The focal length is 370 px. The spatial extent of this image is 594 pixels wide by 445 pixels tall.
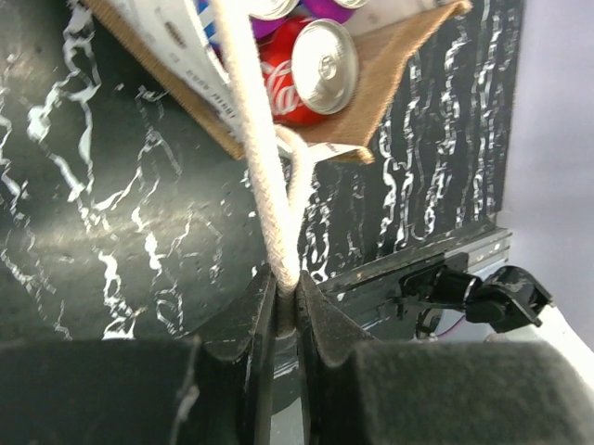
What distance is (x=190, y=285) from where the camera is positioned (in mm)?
316

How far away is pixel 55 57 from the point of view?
22.5 cm

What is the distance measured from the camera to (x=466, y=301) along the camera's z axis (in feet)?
1.726

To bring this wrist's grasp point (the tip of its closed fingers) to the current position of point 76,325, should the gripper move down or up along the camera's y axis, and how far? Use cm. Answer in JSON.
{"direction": "down", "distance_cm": 5.5}

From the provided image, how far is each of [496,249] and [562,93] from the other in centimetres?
31.3

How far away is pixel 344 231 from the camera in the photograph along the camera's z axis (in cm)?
43.2

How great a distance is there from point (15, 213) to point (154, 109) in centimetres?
11.5

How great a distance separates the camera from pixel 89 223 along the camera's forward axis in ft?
0.838

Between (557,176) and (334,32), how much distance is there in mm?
665

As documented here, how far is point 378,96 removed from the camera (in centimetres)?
22.3

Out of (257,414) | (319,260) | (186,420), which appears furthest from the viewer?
(319,260)

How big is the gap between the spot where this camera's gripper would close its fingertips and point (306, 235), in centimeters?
24.4

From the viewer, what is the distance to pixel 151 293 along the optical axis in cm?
29.5

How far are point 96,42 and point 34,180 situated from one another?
99 mm

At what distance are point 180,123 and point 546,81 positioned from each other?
0.705 metres

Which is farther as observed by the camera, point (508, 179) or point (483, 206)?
point (508, 179)

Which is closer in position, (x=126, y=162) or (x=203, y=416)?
(x=203, y=416)

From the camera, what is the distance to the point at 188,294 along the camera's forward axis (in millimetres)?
316

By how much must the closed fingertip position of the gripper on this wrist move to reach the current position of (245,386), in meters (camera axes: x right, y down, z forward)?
(-0.005, 0.005, -0.097)

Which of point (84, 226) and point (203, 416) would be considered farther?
point (84, 226)

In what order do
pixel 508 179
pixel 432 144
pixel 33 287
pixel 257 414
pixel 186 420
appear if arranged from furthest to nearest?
pixel 508 179, pixel 432 144, pixel 33 287, pixel 257 414, pixel 186 420

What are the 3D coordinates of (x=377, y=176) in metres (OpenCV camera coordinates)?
(0.108, -0.060, 0.452)

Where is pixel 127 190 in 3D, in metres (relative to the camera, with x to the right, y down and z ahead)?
(-0.120, -0.026, 0.268)

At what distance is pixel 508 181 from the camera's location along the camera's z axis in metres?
0.733

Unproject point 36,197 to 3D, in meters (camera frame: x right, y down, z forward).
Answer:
(-0.164, -0.018, 0.232)

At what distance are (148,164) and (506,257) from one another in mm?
773

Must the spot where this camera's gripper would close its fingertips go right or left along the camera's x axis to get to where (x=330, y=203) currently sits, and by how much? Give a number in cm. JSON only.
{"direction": "right", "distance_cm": 4.7}
